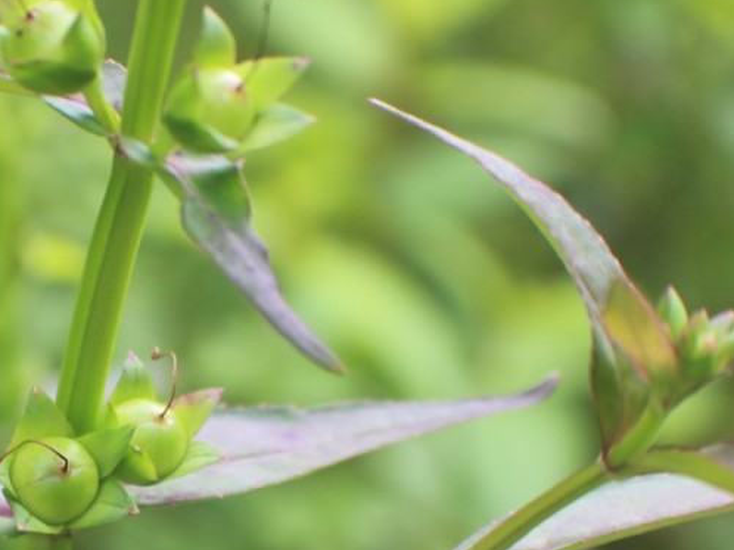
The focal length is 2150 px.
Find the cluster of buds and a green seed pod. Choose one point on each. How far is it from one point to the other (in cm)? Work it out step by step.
Cluster of buds: pixel (99, 454), depth: about 16.6 cm
Green seed pod: pixel (43, 33), depth: about 16.2 cm
Difference across the image: about 3.2 cm
Depth difference = 16.6 - 16.2 = 0.4 cm
Total distance = sqrt(difference across the image^2 + depth difference^2) = sqrt(3.2^2 + 0.4^2) = 3.2 cm
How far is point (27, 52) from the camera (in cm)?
16.2
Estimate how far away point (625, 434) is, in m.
0.165
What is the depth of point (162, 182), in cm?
16.0
